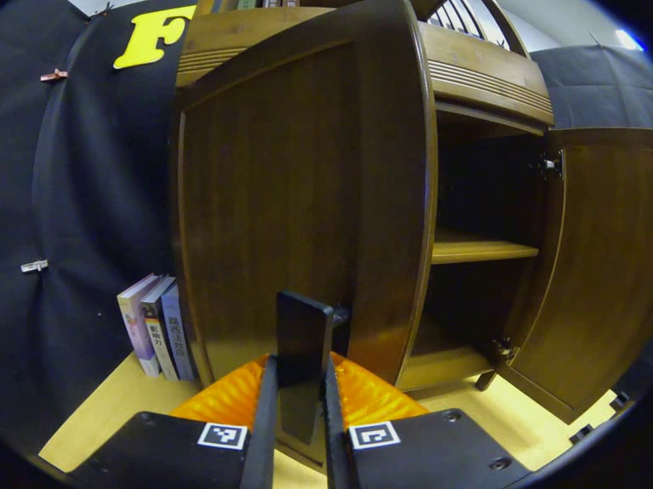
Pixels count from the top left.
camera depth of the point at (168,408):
39.6 centimeters
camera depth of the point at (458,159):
58.6 centimeters
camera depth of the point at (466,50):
25.6 centimeters
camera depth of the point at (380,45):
10.7 centimeters
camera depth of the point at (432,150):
11.4 centimeters
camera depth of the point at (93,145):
54.5 centimeters
